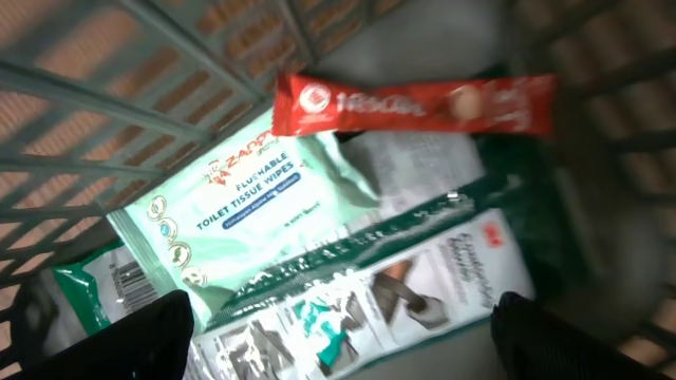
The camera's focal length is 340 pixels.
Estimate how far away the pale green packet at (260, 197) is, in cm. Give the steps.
True span ≈ 12.5 cm
Opposite edges: (148, 275), (337, 145)
Apparent span = √((337 - 148)² + (275 - 145)²) = 229 px
Distance from the camera = focal length × true span / apparent span = 340 × 12.5 / 229 = 18.6 cm
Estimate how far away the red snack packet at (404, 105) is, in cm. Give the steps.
True span ≈ 15.1 cm
Opposite edges: (275, 105), (550, 105)
Apparent span = 550 - 275 = 275 px
Distance from the camera = focal length × true span / apparent span = 340 × 15.1 / 275 = 18.7 cm
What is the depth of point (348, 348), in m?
0.20
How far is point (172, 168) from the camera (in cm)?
19.0
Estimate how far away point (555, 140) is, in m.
0.19
